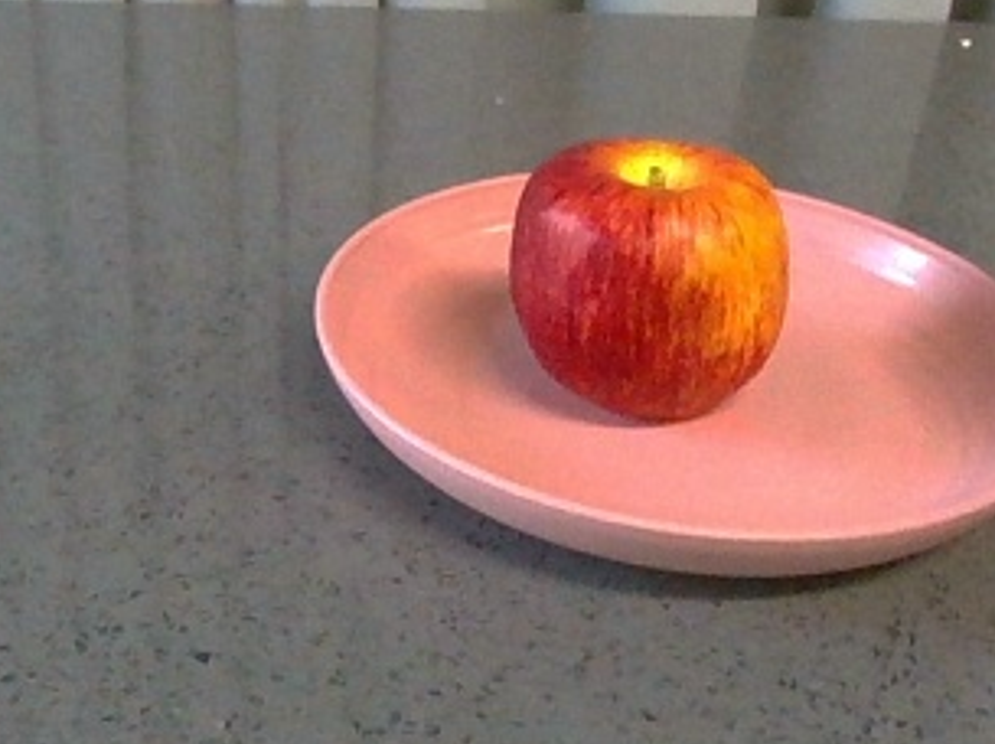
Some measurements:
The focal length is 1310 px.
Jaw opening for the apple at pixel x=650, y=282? The physical width of the apple at pixel x=650, y=282 comes out to 6.8 centimetres.
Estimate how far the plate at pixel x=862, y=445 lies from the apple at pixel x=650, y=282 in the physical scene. The Euclidean distance from the apple at pixel x=650, y=282 to the plate at pixel x=862, y=445 measures 7.6 centimetres.
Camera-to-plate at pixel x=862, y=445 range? The plate at pixel x=862, y=445 lies at roughly 33.3 centimetres from the camera.
